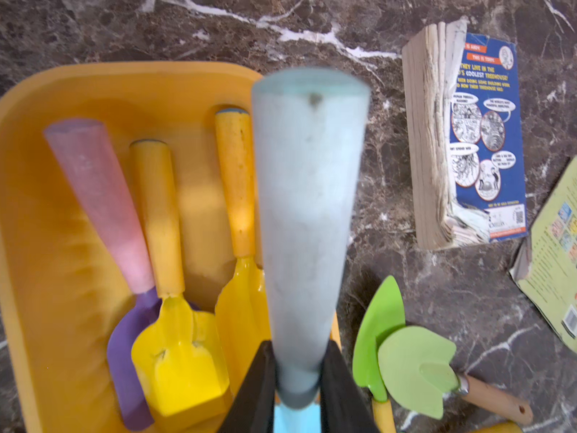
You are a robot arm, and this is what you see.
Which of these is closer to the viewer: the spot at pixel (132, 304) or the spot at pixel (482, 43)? spot at pixel (132, 304)
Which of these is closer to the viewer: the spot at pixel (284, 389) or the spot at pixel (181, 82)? spot at pixel (284, 389)
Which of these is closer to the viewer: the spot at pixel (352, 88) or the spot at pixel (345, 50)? spot at pixel (352, 88)
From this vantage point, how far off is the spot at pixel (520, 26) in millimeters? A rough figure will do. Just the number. 286
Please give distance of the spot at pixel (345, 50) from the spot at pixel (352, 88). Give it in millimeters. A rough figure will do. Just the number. 233
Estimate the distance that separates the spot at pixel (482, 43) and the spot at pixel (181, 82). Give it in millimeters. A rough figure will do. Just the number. 287
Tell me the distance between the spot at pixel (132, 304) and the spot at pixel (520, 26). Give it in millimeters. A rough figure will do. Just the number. 503
